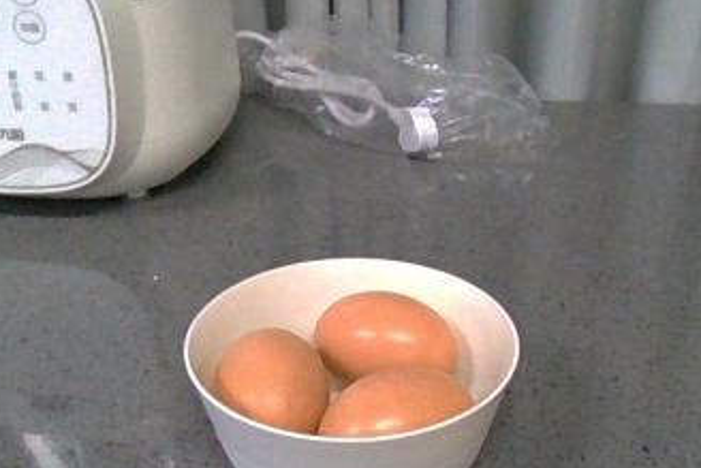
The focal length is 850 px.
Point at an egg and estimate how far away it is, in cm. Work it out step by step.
Location: (392, 400)
Opposite edges: (325, 410), (466, 390)
Apparent size = sqrt((466 - 325)^2 + (410 - 390)^2) = 142 px
True size ≈ 4.8 cm
Depth = focal length * true size / apparent size = 850 * 4.8 / 142 = 28.7 cm
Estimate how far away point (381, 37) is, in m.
0.645
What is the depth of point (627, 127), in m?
0.657
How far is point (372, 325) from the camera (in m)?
0.327
